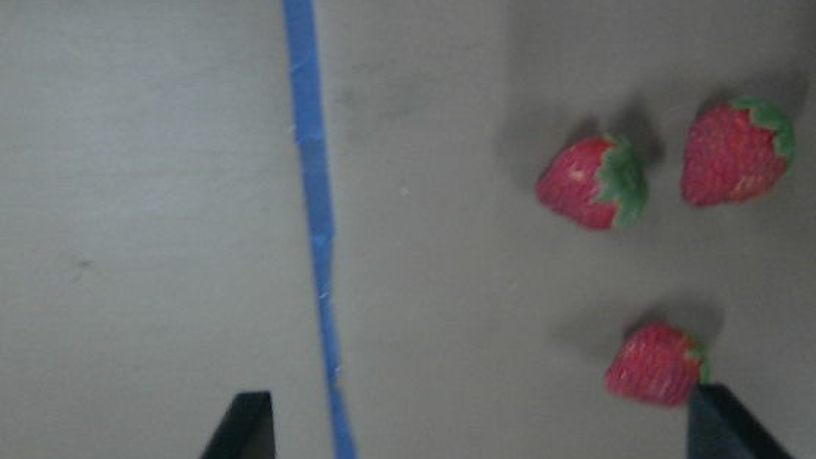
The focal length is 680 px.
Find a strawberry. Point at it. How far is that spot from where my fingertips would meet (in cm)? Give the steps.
Where the fingertips would meet: at (476, 402), depth ~ 16.0 cm
Strawberry: at (740, 141), depth ~ 20.9 cm
Forward = object depth - fingertip depth = 20.9 - 16.0 = 4.9 cm
Right of the fingertips ~ 8.5 cm
Down from the fingertips ~ -6.3 cm
Straight-line distance = sqrt(forward**2 + right**2 + down**2) = sqrt(4.9**2 + 8.5**2 + (-6.3)**2) = 11.7 cm
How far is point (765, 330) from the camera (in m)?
0.270
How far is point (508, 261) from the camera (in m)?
0.257
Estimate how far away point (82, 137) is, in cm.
23.6
